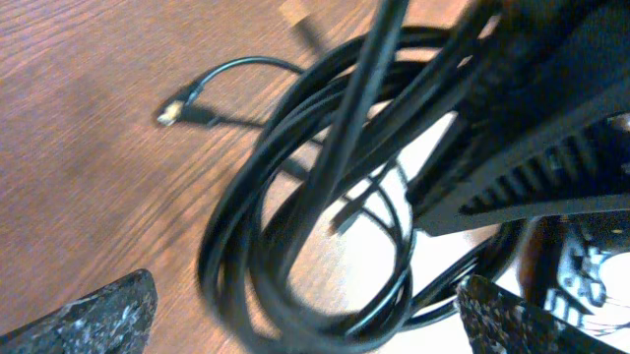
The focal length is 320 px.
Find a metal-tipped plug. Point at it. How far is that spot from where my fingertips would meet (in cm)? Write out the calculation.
Where the fingertips would meet: at (312, 290), depth ≈ 9.5 cm
Metal-tipped plug: at (169, 117), depth ≈ 25.4 cm
Ahead = object depth − fingertip depth = 25.4 − 9.5 = 15.9 cm
Right of the fingertips ≈ -11.6 cm
Down from the fingertips ≈ -8.2 cm
Distance = √(ahead² + right² + down²) = √(15.9² + (-11.6)² + (-8.2)²) = 21.3 cm
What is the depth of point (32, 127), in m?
0.22
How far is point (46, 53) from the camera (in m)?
0.23
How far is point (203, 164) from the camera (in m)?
0.25
